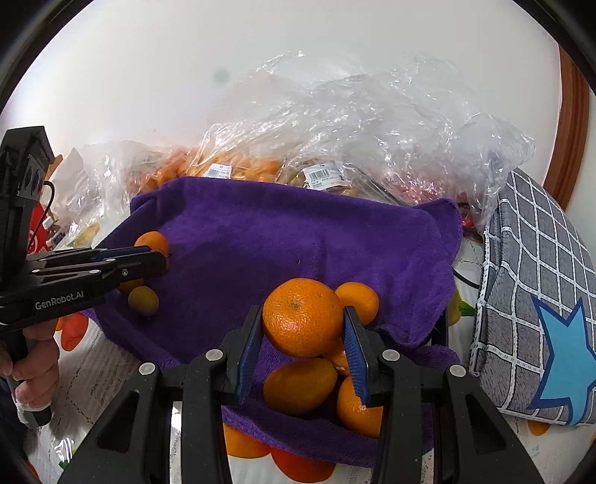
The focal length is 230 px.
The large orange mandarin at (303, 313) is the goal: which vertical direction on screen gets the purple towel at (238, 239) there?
down
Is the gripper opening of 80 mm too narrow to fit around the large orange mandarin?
no
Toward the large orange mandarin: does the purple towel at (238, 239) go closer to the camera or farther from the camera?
closer
